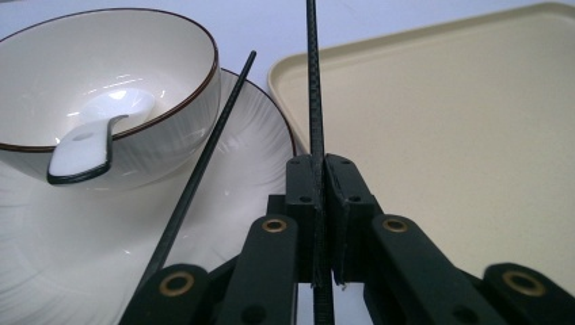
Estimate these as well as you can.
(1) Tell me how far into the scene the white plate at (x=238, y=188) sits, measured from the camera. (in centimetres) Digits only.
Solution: 17.8
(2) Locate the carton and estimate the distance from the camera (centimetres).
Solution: not in frame
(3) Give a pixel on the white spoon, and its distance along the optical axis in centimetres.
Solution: (x=87, y=142), 9.6 cm
